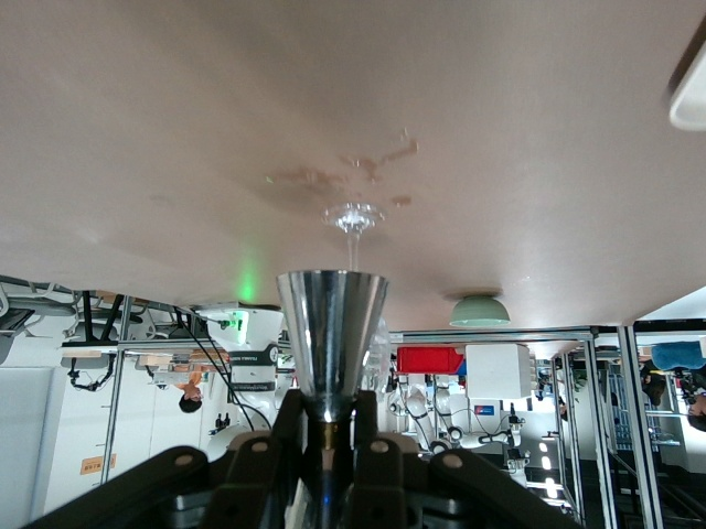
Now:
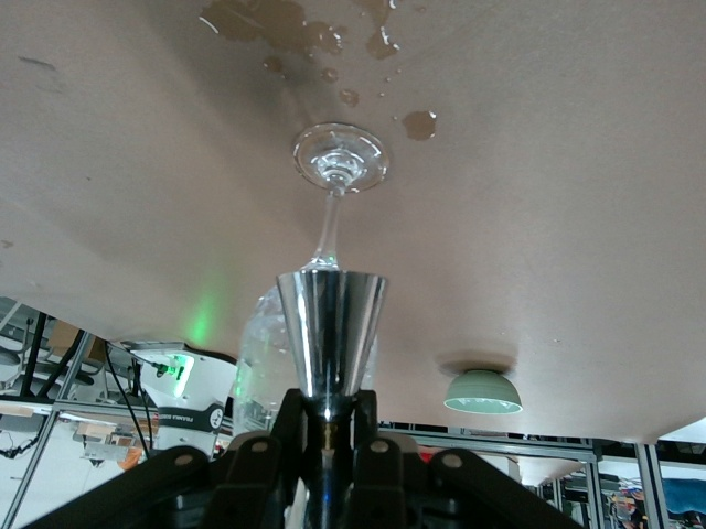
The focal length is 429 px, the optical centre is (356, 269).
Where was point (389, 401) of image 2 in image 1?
[406, 319]
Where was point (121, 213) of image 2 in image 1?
[201, 247]
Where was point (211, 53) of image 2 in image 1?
[269, 187]
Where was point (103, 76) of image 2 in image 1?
[200, 199]
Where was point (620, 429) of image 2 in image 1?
[601, 318]
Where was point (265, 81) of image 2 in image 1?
[302, 193]
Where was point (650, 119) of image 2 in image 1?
[541, 188]
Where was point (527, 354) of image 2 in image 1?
[508, 285]
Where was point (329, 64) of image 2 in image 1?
[341, 185]
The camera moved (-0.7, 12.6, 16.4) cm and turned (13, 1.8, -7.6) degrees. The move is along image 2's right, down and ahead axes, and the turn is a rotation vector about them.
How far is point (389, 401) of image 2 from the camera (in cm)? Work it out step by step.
Match in image 1: (406, 319)
Lens distortion: small
With the camera's turn undone = (406, 319) rotated by (-13, -1.8, 7.6) degrees = (381, 427)
Parallax in y = 427 − 401 = 26 px
Pixels from centre = 427 − 269 = 158 px
Depth = (focal length × move down − pixels from centre × move ahead) ÷ parallax = (429 × 12.6 − 158 × 16.4) ÷ 26 = (5405.4 − 2591.2) ÷ 26 = 2814.2 ÷ 26 = 108.2 cm
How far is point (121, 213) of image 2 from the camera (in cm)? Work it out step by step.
Match in image 1: (201, 247)
Lens distortion: small
With the camera's turn undone = (201, 247) rotated by (-13, -1.8, 7.6) degrees = (182, 323)
Parallax in y = 323 − 213 = 110 px
Pixels from centre = 323 − 269 = 54 px
Depth = (focal length × move down − pixels from centre × move ahead) ÷ parallax = (429 × 12.6 − 54 × 16.4) ÷ 110 = (5405.4 − 885.6) ÷ 110 = 4519.8 ÷ 110 = 41.1 cm
